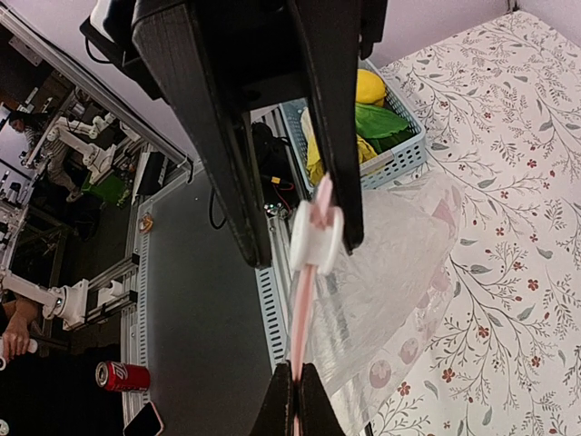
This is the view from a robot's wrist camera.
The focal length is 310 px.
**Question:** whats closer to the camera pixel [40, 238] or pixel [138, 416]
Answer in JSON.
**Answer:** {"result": "pixel [138, 416]"}

